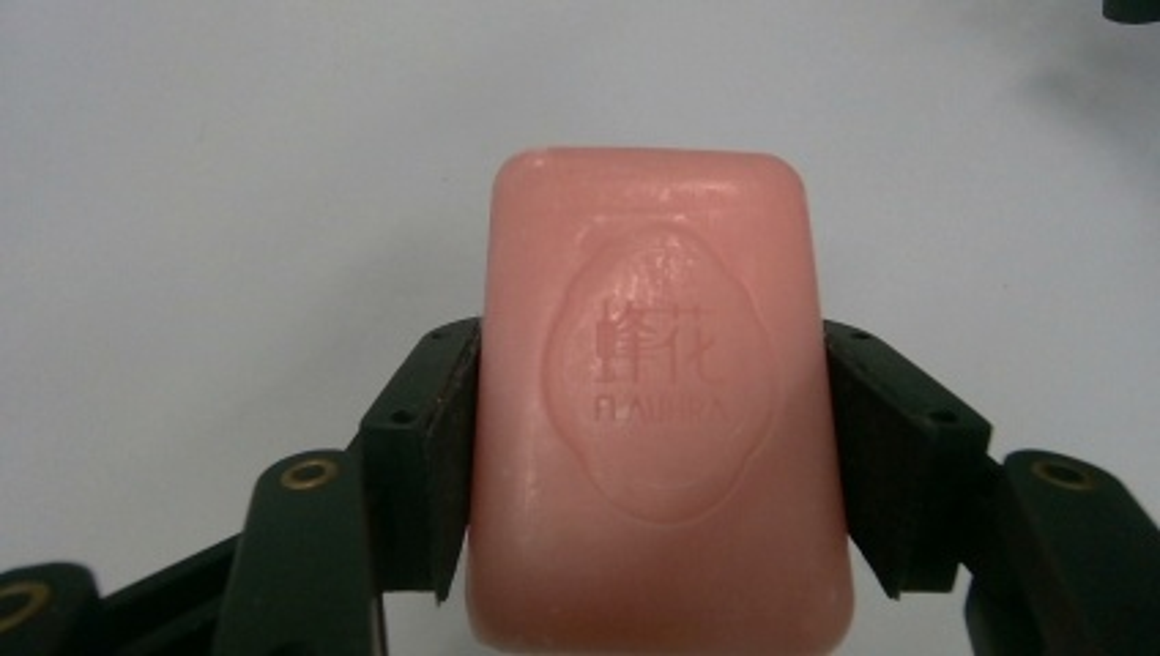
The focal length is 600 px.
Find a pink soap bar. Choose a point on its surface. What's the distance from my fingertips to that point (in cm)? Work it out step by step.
Where the fingertips would meet: pixel (630, 367), depth ≈ 11.4 cm
Pink soap bar: pixel (657, 537), depth ≈ 7.5 cm
Ahead = object depth - fingertip depth = 7.5 - 11.4 = -3.9 cm
Right of the fingertips ≈ 0.0 cm
Down from the fingertips ≈ 1.9 cm
Straight-line distance = √(ahead² + right² + down²) = √((-3.9)² + 0.0² + 1.9²) = 4.3 cm
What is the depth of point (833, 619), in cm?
7.4
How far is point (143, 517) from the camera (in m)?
0.146
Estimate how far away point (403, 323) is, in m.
0.167
